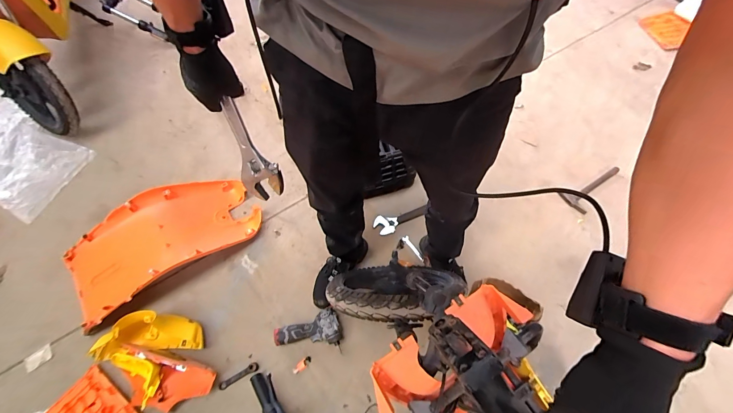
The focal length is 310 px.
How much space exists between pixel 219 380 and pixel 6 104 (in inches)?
67.43

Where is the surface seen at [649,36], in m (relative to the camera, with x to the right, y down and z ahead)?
(1.437, -0.861, 1.595)

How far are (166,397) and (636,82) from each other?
2260 millimetres

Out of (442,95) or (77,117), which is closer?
(442,95)

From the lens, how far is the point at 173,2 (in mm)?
376

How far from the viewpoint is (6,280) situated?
1150 mm

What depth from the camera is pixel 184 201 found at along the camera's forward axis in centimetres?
116.8

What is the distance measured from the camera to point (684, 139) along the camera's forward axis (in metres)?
0.204

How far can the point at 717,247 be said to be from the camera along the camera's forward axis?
7.70 inches

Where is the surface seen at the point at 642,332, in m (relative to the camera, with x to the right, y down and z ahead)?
(0.198, 0.090, 0.226)

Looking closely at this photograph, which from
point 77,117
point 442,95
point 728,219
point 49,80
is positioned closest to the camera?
point 728,219

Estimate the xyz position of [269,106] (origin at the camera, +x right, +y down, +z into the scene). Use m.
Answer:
(-0.433, -0.445, 1.399)

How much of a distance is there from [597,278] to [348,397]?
88.6 cm

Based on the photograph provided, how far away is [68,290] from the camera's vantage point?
1.265m

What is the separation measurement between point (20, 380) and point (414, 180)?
1.435 meters

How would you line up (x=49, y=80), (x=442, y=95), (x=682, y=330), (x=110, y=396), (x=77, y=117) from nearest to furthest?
(x=682, y=330), (x=442, y=95), (x=110, y=396), (x=49, y=80), (x=77, y=117)

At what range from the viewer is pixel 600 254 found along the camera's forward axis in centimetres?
29.0

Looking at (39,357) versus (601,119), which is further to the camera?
(601,119)

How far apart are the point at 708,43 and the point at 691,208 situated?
100mm

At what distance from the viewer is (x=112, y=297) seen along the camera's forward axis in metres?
1.036

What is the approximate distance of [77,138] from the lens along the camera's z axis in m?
1.360

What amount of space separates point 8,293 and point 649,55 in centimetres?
293.4

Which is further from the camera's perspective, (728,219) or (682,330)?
(682,330)
